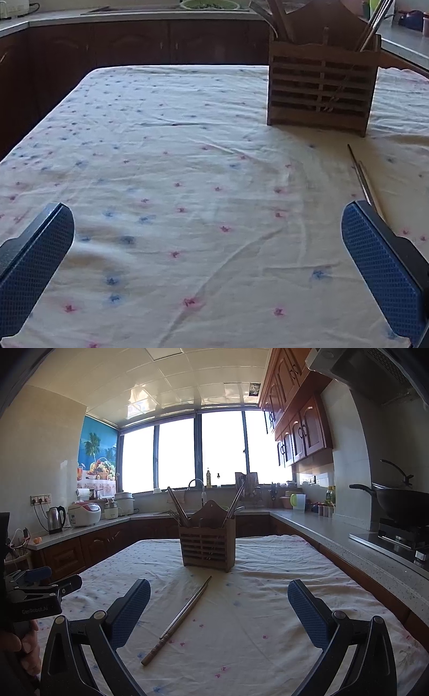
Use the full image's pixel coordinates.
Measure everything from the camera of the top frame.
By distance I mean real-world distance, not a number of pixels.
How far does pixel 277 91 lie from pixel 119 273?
307 mm

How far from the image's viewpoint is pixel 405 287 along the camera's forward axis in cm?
7.0

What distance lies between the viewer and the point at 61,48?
133.8 cm

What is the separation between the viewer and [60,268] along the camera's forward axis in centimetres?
21.6

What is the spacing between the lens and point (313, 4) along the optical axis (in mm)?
398

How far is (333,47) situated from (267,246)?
26.2cm

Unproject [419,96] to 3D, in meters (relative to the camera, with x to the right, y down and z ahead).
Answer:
(0.415, -0.136, 0.553)

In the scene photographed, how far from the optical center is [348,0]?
60.16 inches

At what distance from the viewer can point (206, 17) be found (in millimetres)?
1299

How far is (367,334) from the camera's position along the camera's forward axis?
0.576 ft

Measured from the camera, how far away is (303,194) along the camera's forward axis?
305 millimetres

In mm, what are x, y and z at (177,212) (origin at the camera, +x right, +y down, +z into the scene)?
(-32, 33, 283)

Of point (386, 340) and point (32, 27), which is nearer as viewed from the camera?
point (386, 340)

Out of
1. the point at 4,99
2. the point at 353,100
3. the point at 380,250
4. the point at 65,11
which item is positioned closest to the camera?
the point at 380,250

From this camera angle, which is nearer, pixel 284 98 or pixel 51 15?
pixel 284 98

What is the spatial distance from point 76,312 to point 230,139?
0.273m

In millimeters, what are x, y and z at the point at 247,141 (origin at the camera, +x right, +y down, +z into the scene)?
(40, -39, 398)

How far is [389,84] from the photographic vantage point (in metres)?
0.600

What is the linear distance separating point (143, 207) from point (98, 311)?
11.4cm

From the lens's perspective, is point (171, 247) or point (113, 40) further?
point (113, 40)

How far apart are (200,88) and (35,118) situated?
1286 millimetres

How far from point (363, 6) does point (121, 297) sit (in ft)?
5.419

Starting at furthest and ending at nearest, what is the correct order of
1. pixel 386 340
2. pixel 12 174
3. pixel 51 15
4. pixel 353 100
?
pixel 51 15
pixel 353 100
pixel 12 174
pixel 386 340
